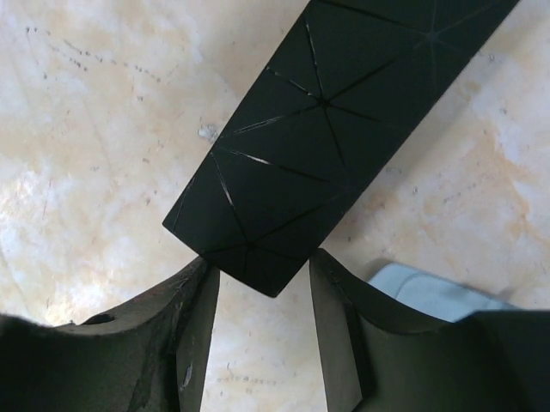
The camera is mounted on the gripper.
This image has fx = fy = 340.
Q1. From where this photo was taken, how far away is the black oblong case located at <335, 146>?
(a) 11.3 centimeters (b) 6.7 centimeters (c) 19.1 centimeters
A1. (a)

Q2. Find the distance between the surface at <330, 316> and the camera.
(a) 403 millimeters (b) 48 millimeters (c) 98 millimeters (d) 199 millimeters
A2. (c)

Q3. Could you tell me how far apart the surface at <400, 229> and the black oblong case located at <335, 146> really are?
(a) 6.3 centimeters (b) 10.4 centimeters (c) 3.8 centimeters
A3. (a)

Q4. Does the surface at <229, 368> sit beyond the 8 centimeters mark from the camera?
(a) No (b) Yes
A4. (b)

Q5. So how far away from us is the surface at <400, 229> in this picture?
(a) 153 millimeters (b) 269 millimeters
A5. (a)

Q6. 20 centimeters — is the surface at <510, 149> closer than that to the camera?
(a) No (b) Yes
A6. (b)

